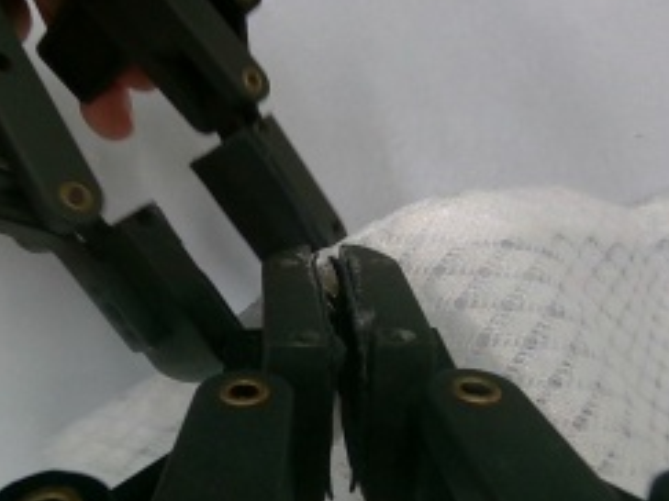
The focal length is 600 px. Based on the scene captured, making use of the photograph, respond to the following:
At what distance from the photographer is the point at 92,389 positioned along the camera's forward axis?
16.1 cm

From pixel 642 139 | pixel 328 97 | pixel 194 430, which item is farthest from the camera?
pixel 328 97

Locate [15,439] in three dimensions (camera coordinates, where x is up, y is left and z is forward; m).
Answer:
(-0.052, 0.088, 0.156)

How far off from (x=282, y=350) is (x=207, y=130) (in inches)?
3.22

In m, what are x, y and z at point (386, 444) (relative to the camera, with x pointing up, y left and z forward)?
(-0.025, -0.007, 0.077)

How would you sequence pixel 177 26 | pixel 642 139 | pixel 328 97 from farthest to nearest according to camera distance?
pixel 328 97, pixel 642 139, pixel 177 26

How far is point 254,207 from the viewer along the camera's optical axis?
0.446 feet

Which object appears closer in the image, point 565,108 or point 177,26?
point 177,26

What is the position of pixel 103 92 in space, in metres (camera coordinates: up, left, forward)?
(0.043, 0.062, 0.159)

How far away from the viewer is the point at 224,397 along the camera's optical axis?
0.219 feet

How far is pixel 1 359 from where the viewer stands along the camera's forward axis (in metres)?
0.17

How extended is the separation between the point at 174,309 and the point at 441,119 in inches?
4.79

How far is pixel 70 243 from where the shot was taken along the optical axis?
0.10 meters

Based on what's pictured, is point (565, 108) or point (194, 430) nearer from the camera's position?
point (194, 430)

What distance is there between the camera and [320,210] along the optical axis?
137 millimetres

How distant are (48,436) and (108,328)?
3.4 cm

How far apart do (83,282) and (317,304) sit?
0.05 m

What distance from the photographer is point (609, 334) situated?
147mm

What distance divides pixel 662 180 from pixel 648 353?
0.177ft

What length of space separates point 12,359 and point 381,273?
13.3 cm

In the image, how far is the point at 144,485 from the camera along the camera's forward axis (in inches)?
2.46

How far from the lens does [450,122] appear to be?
196mm
